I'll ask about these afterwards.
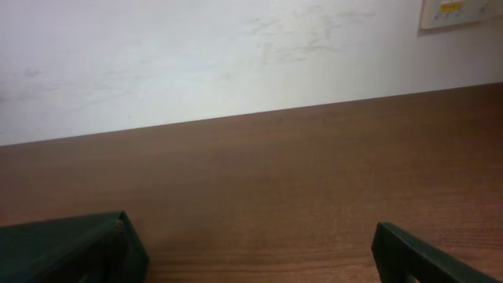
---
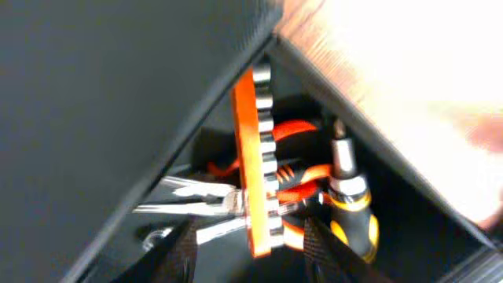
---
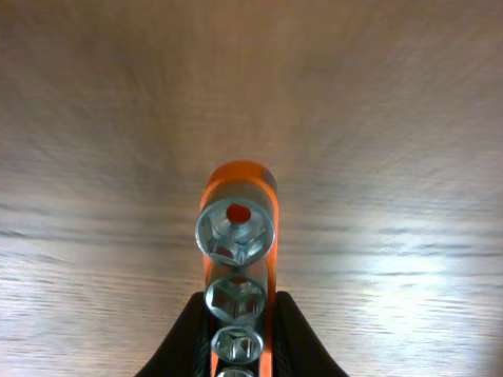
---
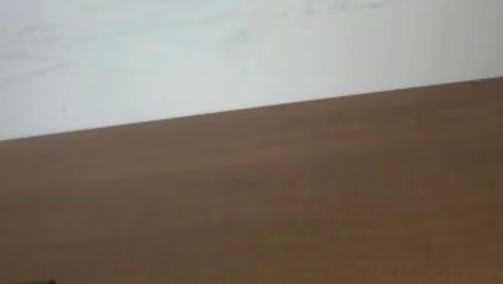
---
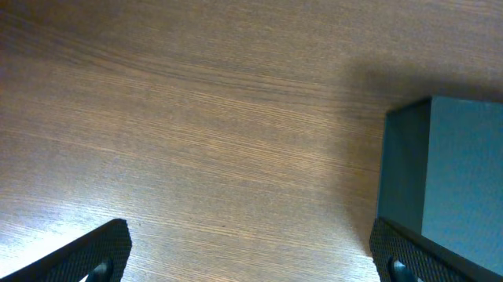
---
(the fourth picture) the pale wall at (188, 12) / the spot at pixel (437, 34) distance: 12.4 inches.
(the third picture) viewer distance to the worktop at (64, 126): 4.5 inches.
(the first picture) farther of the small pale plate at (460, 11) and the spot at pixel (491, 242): The small pale plate at (460, 11).
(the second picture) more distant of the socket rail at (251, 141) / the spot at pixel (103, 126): The socket rail at (251, 141).
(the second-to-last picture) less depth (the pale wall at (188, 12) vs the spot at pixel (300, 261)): The spot at pixel (300, 261).
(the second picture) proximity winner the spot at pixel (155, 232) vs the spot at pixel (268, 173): The spot at pixel (268, 173).
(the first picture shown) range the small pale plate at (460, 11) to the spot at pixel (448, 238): 18.6 inches.
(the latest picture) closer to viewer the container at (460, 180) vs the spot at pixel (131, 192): The container at (460, 180).
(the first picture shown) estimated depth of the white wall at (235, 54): 22.4 inches.
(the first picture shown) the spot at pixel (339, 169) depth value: 15.4 inches.
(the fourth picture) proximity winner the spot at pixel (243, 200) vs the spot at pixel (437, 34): The spot at pixel (243, 200).
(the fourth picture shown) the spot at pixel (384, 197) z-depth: 16.1 inches.
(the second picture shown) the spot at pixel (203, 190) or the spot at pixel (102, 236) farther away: The spot at pixel (203, 190).
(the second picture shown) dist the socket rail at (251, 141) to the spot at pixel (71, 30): 3.6 inches.
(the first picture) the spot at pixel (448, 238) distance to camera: 10.5 inches.
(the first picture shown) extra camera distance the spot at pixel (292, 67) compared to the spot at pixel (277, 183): 7.6 inches.
